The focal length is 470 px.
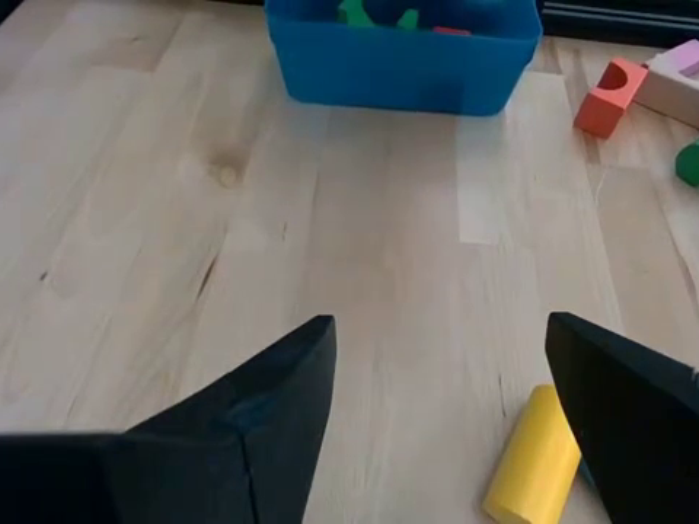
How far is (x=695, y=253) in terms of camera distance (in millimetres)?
281

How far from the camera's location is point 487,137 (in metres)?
0.34

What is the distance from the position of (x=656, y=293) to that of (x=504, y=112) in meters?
0.17

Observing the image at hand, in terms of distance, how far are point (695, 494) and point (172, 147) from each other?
0.34 meters

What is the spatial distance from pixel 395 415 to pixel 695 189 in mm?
269

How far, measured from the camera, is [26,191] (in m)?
0.31

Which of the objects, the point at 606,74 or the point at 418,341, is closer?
the point at 418,341

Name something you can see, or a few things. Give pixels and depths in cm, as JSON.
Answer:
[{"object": "yellow cylinder", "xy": [536, 453], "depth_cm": 19.3}]

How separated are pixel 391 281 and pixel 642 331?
0.478ft

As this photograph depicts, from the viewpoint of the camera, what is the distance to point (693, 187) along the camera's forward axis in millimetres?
313

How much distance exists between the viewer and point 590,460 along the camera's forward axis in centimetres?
8.4

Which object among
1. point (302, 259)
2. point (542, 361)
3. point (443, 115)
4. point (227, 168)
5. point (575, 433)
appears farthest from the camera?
point (443, 115)

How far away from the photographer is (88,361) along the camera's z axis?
0.809 ft

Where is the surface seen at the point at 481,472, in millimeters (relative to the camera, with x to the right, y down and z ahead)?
(61, 97, 214)

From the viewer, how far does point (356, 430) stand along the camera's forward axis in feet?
0.74

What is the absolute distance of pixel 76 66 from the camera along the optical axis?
1.257ft

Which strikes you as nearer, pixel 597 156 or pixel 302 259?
pixel 302 259

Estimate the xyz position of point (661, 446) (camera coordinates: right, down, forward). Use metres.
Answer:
(0.045, 0.026, 0.063)
